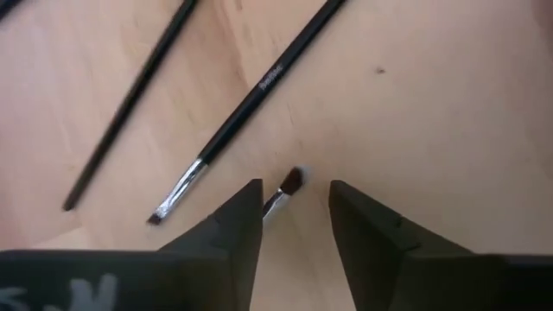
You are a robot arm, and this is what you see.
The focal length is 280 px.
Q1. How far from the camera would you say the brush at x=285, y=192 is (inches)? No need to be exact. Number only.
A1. 5

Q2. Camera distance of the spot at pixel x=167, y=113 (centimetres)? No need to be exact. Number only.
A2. 12

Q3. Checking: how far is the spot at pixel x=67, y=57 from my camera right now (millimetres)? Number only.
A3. 129

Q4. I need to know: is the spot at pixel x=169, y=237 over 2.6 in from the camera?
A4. Yes.

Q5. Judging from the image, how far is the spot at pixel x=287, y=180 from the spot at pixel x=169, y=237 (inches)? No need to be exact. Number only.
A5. 2

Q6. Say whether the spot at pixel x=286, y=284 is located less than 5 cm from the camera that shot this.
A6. No.

